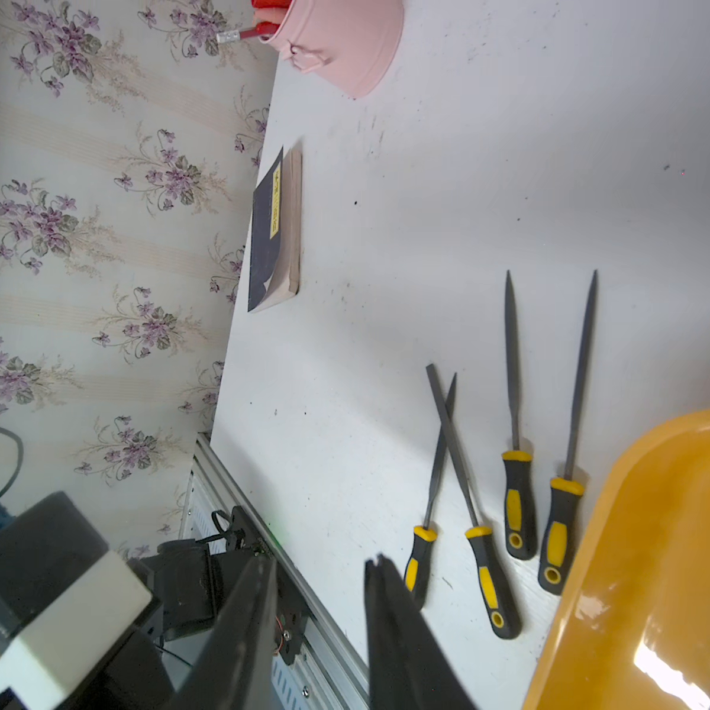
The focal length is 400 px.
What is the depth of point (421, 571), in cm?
30.6
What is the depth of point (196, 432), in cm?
75.5
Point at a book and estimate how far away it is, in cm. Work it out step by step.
Location: (275, 230)
Edge pixels: (272, 304), (280, 151)
Span in the image = √((280 − 272)² + (304 − 151)²) = 153 px
True span ≈ 19.4 cm
Distance = focal length × true span / span in the image = 400 × 19.4 / 153 = 50.7 cm
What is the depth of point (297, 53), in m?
0.382
